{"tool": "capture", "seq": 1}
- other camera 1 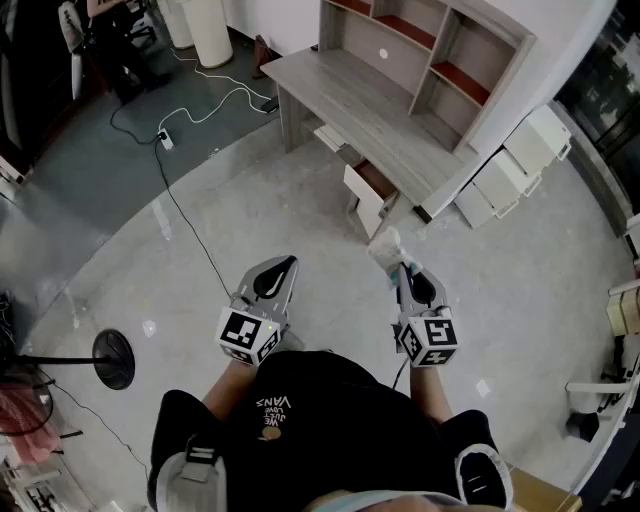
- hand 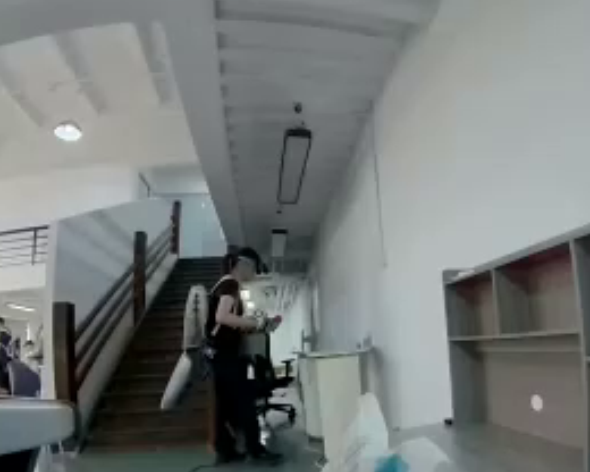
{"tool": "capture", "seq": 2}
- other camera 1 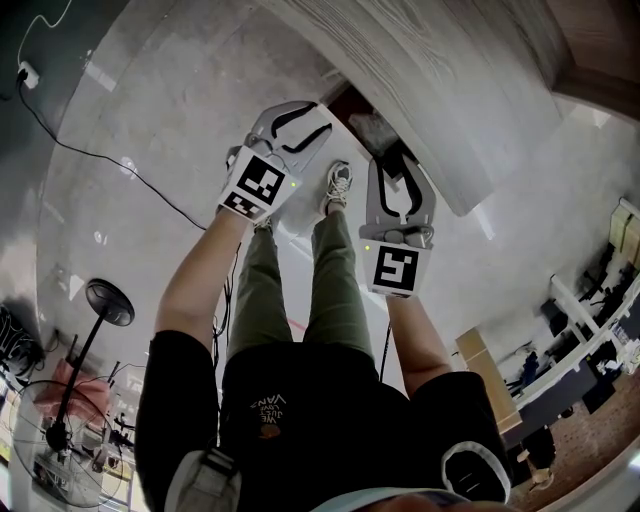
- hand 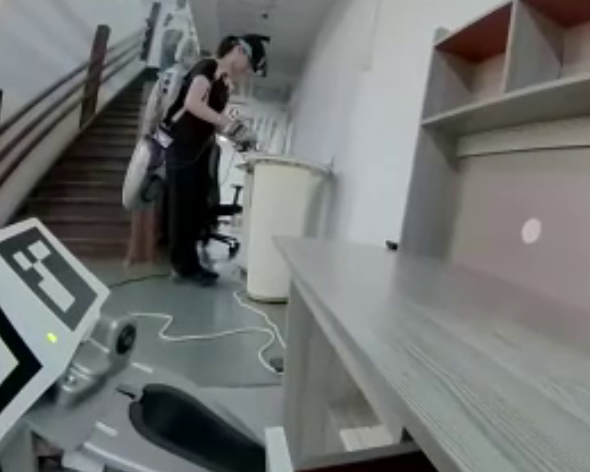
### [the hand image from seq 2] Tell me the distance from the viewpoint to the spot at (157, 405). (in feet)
It's about 0.6 feet away.

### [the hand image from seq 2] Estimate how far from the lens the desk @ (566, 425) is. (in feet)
0.4 feet.

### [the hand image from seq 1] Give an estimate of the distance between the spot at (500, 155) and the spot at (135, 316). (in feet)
Straight line: 15.2 feet.

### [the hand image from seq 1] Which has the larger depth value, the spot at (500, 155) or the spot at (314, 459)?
The spot at (314, 459), by depth.

